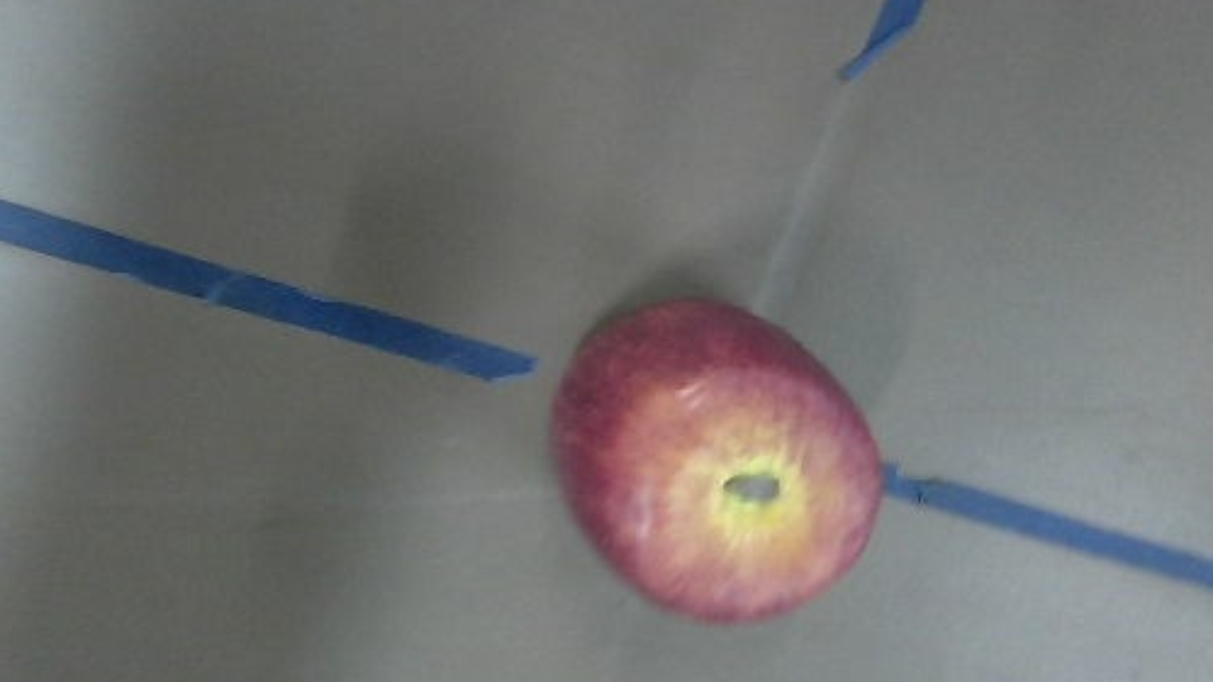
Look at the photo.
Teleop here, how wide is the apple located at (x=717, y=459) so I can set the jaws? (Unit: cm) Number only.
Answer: 7.8
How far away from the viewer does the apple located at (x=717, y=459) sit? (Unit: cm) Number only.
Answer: 23.9
